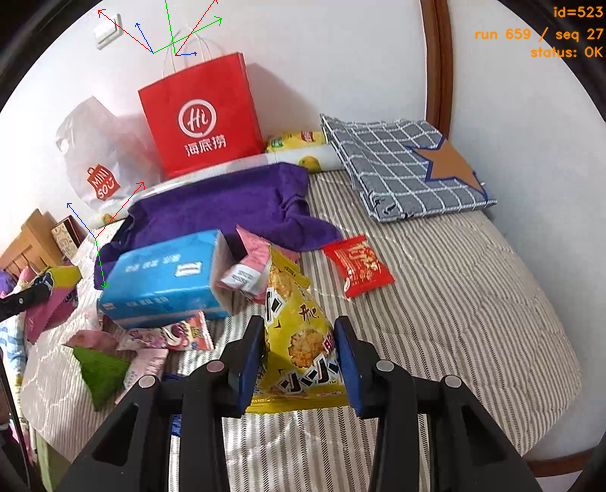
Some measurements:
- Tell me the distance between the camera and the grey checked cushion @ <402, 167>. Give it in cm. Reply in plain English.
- It's about 35.9cm away.
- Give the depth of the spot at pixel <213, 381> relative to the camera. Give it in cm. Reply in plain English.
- The camera is 6.9cm from the spot at pixel <213, 381>.
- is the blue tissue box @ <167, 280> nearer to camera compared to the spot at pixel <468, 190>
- Yes.
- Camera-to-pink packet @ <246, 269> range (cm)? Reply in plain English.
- The depth is 21.2cm.
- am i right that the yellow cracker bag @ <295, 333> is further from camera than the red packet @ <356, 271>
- No.
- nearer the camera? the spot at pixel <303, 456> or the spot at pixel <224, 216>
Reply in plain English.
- The spot at pixel <303, 456>, it seems.
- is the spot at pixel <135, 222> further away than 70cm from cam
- No.
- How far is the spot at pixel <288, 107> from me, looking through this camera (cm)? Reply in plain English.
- 47.3cm from the camera.
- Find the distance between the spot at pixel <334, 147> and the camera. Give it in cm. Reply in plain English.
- I'd say 41.9cm.
